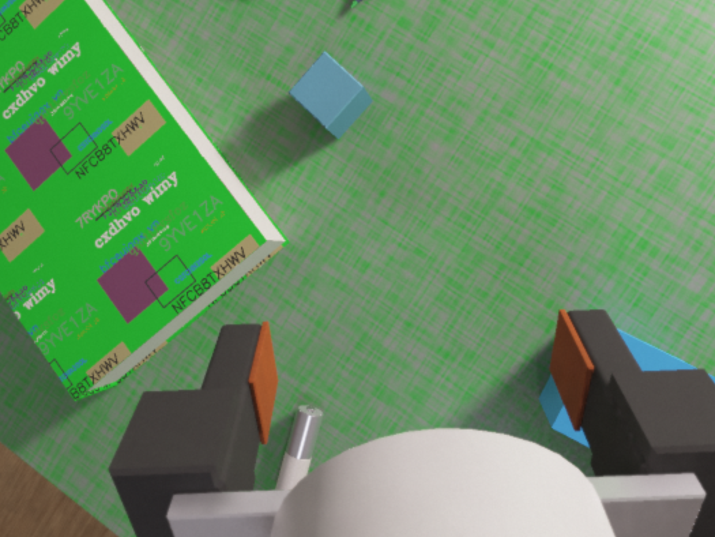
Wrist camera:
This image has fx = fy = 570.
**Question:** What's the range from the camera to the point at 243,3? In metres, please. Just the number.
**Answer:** 0.316

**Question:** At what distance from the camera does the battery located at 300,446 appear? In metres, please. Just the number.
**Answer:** 0.300

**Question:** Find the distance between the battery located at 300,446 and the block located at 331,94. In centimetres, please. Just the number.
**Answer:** 18.0

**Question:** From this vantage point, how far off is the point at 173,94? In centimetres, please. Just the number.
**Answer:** 32.4

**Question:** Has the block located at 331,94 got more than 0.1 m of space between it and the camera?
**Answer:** Yes

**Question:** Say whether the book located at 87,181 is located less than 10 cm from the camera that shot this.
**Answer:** No

